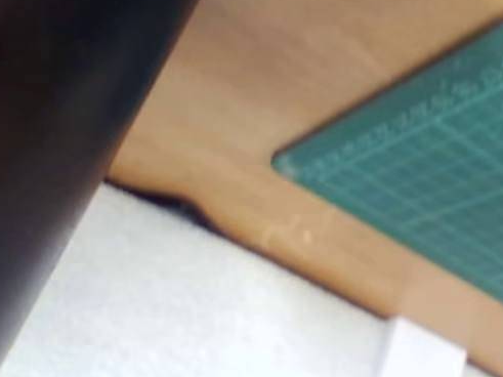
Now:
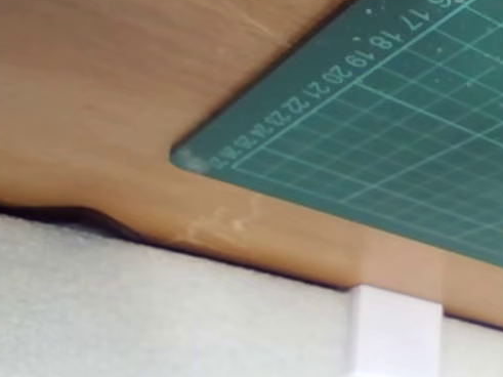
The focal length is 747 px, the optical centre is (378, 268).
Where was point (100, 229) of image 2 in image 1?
[193, 218]
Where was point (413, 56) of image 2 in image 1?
[484, 107]
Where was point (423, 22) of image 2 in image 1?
[497, 80]
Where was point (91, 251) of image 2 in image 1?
[181, 234]
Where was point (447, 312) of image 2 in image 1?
[470, 359]
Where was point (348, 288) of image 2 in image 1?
[387, 317]
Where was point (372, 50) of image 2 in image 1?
[453, 96]
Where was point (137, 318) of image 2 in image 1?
[206, 298]
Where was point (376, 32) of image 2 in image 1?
[459, 82]
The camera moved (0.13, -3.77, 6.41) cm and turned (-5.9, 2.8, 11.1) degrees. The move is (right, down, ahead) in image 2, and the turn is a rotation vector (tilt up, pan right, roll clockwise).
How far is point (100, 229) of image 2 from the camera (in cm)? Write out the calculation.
Match in image 1: (193, 218)
Lens distortion: small
Without the rotation = (193, 218) rotated by (5.9, -2.8, -11.1) degrees = (138, 180)
Shift in y = 180 - 229 = -49 px
Pixels from centre = 180 - 268 = -88 px
Depth = (focal length * move down - pixels from centre * move ahead) / shift = (747 * (-3.77) - (-88) * 6.41) / (-49) = (-2816.19 - (-564.08)) / (-49) = -2252.11 / (-49) = 46.0 cm
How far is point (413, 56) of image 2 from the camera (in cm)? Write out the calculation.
Match in image 1: (484, 107)
Lens distortion: small
Without the rotation = (484, 107) rotated by (5.9, -2.8, -11.1) degrees = (408, 11)
Shift in y = 11 - 56 = -45 px
Pixels from centre = 11 - 268 = -257 px
Depth = (focal length * move down - pixels from centre * move ahead) / shift = (747 * (-3.77) - (-257) * 6.41) / (-45) = (-2816.19 - (-1647.37)) / (-45) = -1168.82 / (-45) = 26.0 cm
